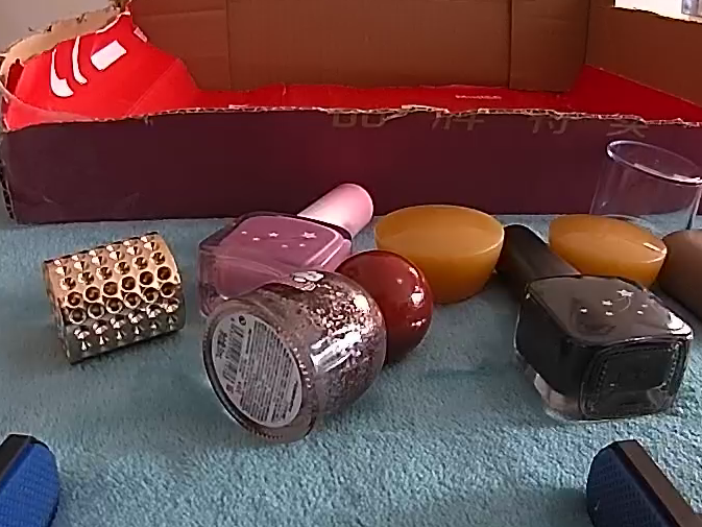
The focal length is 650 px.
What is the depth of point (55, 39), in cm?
26.5
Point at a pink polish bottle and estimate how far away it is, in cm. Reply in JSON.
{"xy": [263, 248], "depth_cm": 16.4}
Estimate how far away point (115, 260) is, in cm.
14.5
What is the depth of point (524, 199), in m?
0.231
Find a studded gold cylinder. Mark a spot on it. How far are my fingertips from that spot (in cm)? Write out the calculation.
Where the fingertips would meet: pixel (317, 429), depth ~ 13.1 cm
Studded gold cylinder: pixel (113, 295), depth ~ 14.1 cm
Forward = object depth - fingertip depth = 14.1 - 13.1 = 1.0 cm
Right of the fingertips ~ -4.6 cm
Down from the fingertips ~ -2.7 cm
Distance = sqrt(forward**2 + right**2 + down**2) = sqrt(1.0**2 + (-4.6)**2 + (-2.7)**2) = 5.4 cm
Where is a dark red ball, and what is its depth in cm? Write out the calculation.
Pixel: (396, 286)
Edges: (368, 250), (418, 343)
Size in the image = sqrt((418 - 368)**2 + (343 - 250)**2) = 106 px
True size ~ 2.5 cm
Depth = focal length * true size / size in the image = 650 * 2.5 / 106 = 15.3 cm
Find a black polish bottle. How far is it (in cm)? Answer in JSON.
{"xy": [605, 352], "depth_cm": 12.1}
